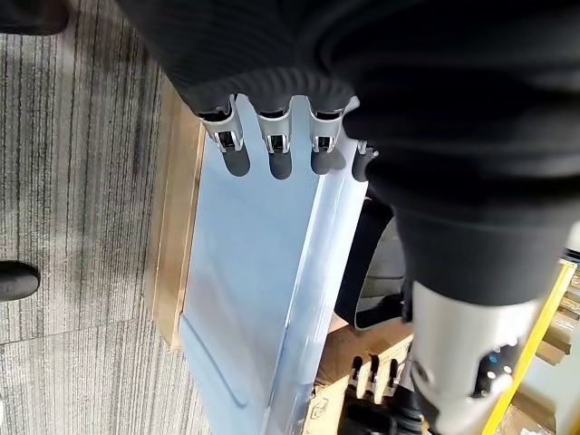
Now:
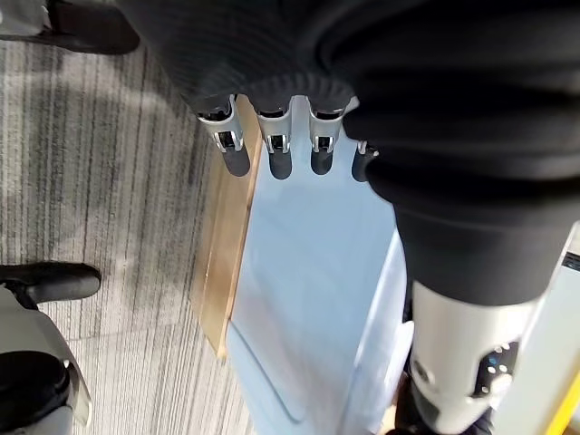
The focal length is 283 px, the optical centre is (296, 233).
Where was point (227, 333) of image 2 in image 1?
[179, 326]
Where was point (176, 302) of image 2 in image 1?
[127, 298]
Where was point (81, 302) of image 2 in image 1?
[19, 302]
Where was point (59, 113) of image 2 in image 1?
out of view
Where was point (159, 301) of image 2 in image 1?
[108, 297]
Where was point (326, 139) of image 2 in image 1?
on the gripper
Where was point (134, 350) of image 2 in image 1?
[84, 349]
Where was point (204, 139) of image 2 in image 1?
[148, 125]
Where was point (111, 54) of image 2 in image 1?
[37, 35]
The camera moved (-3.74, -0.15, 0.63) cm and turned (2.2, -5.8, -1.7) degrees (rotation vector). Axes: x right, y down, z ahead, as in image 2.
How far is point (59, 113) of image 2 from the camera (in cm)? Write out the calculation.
Match in image 1: out of view, so can't triangulate
Estimated depth ≈ 46.7 cm
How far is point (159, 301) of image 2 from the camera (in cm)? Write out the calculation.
Match in image 1: (108, 297)
Lens distortion: small
Corrected for the turn = (108, 297) rotated by (-2.2, 5.8, 1.7) degrees = (144, 299)
Disparity in x = 144 − 159 = -15 px
Pixels from centre = 144 − 296 = -152 px
Depth = (focal length × move right − pixels from centre × move ahead) / disparity = (283 × (-3.74) − (-152) × 0.63) / (-15) = (-1058.42 − (-95.76)) / (-15) = -962.66 / (-15) = 64.2 cm
